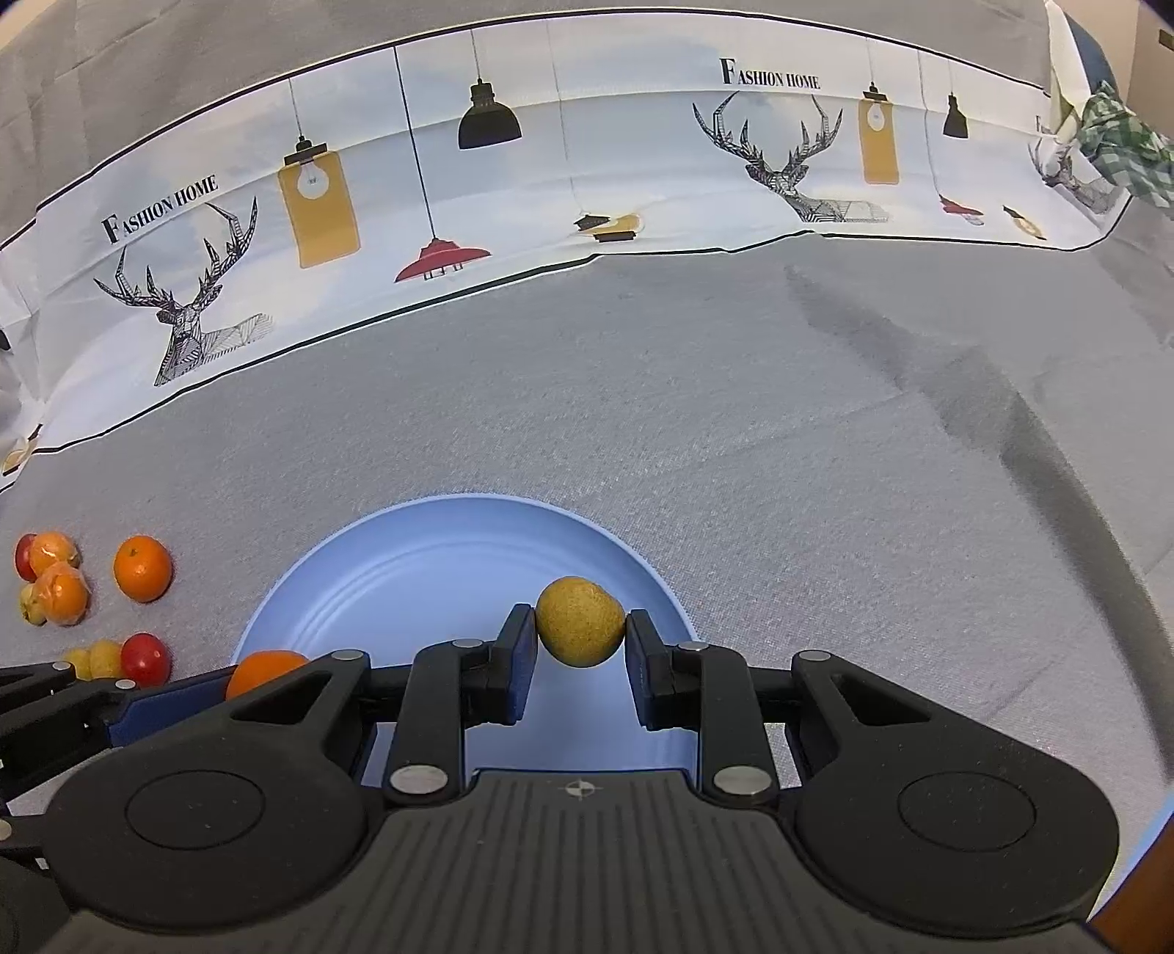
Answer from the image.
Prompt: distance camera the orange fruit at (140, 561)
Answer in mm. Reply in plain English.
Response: Estimated at 235 mm.

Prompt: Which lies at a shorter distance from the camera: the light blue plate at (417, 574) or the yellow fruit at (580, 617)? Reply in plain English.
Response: The yellow fruit, it seems.

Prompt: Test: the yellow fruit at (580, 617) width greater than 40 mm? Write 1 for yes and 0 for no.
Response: 0

